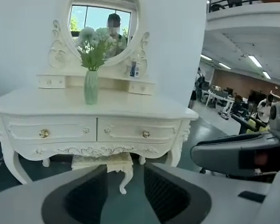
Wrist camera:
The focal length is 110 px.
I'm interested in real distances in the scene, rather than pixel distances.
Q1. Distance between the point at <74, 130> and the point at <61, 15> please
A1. About 68 centimetres.

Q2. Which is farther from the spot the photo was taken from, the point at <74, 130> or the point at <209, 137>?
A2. The point at <209, 137>.

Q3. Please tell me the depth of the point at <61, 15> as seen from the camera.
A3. About 43 centimetres.

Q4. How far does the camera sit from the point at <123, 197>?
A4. About 79 centimetres.

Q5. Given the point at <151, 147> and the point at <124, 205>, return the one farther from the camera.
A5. The point at <124, 205>.

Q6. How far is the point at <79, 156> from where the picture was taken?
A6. About 55 centimetres.

